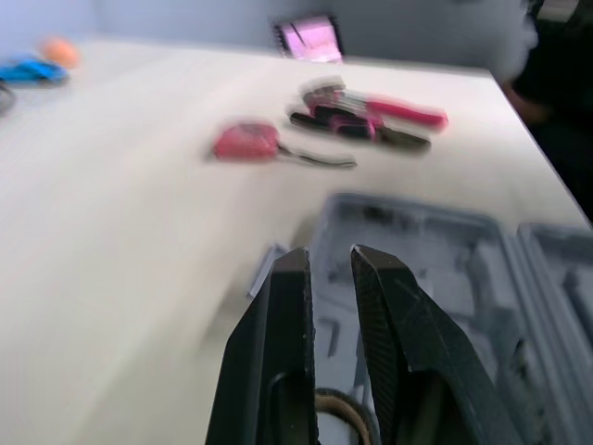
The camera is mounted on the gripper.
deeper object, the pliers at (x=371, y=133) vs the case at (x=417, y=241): the pliers
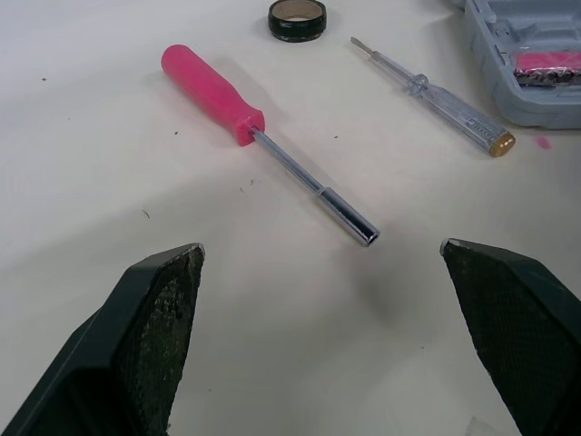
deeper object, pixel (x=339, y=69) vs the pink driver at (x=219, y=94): pixel (x=339, y=69)
